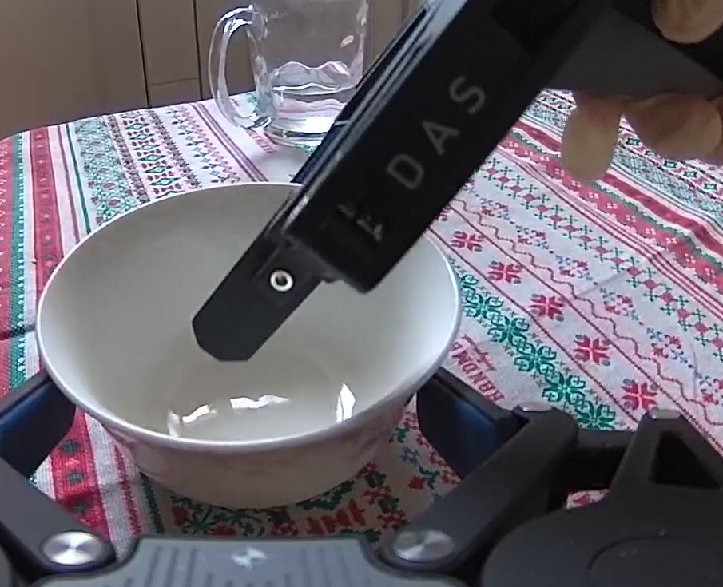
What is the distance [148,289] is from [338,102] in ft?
0.669

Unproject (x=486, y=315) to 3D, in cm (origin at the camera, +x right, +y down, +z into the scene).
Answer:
(4.9, 0.9, 22.9)

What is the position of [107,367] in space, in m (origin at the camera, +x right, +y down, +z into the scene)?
(-0.069, 0.022, 0.154)

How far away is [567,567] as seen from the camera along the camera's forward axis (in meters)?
0.057

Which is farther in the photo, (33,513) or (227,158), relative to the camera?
(227,158)

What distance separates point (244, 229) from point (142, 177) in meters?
0.150

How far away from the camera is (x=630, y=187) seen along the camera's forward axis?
0.325 m

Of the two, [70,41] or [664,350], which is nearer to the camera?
[664,350]

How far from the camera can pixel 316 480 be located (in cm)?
13.5

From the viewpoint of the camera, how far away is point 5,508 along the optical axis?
62 mm

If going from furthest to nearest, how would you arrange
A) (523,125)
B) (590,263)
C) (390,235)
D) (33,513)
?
(523,125) > (590,263) > (390,235) > (33,513)

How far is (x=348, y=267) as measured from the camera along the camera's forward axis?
9.3 cm

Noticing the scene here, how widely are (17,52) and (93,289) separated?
741mm

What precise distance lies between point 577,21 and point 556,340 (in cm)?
15.6

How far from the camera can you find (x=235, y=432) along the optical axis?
0.172 m

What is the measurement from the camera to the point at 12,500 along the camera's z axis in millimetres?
64

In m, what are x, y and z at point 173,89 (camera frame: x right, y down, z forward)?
(-0.282, -0.311, 0.841)

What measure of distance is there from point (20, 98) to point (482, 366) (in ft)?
2.622

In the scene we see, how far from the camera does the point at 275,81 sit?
0.324 metres

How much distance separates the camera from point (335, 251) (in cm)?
9.3

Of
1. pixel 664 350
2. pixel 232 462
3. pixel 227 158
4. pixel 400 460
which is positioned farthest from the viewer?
pixel 227 158

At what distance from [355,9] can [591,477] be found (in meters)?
0.284
